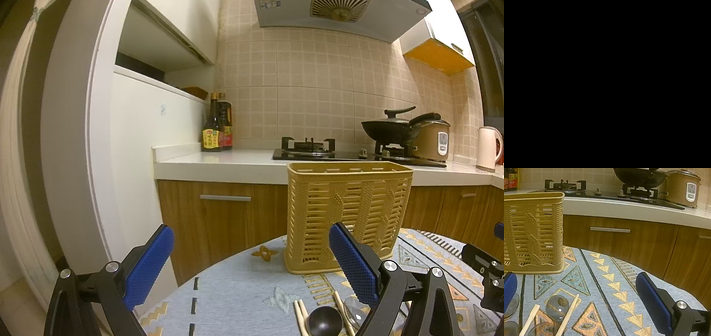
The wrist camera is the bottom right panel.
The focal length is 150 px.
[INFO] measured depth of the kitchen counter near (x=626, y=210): 48 cm
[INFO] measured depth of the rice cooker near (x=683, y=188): 81 cm
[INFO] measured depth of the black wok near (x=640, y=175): 64 cm
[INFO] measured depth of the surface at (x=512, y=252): 22 cm
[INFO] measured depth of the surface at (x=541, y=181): 88 cm
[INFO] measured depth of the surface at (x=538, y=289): 22 cm
